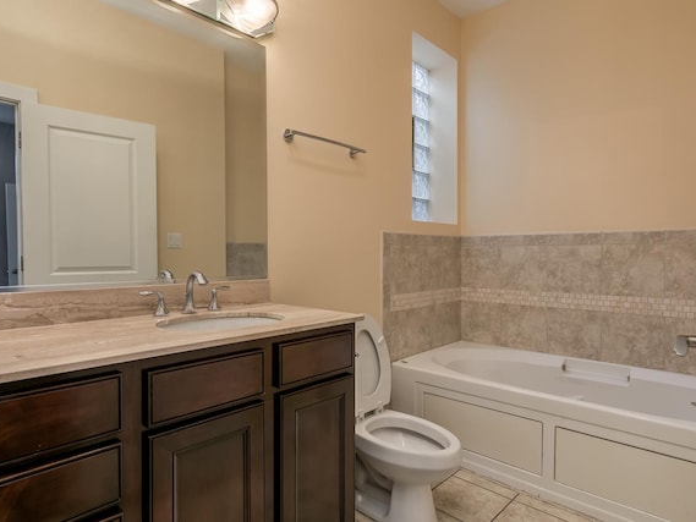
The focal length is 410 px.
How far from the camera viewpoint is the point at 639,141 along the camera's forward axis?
2.37 meters

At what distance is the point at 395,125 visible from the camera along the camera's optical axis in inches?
98.7

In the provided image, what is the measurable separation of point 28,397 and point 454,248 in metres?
2.69

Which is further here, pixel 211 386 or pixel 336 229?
pixel 336 229

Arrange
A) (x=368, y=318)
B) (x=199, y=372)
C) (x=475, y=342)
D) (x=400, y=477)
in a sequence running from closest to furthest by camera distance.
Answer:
(x=199, y=372)
(x=400, y=477)
(x=368, y=318)
(x=475, y=342)

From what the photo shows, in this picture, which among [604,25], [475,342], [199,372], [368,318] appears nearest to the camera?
[199,372]

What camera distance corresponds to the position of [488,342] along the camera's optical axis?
298 centimetres

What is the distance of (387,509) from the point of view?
1793 mm

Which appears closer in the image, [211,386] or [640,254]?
[211,386]

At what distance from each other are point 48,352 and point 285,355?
59 centimetres

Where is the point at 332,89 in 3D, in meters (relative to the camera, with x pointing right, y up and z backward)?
(-0.08, 0.89, -2.12)

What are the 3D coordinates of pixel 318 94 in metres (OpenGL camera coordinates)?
(-0.15, 0.84, -2.05)

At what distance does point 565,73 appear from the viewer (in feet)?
8.57

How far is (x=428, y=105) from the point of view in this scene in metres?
3.19

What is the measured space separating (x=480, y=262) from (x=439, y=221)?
42 cm

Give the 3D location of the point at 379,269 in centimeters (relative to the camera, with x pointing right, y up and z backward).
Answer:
(18, -5, -240)

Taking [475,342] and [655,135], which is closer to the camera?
[655,135]

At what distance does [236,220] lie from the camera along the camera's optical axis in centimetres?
177

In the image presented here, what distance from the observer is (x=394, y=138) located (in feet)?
8.21

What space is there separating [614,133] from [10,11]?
285 centimetres

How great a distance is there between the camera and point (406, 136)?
2595 mm

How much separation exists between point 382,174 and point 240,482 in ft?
5.90

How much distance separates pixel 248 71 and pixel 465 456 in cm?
224
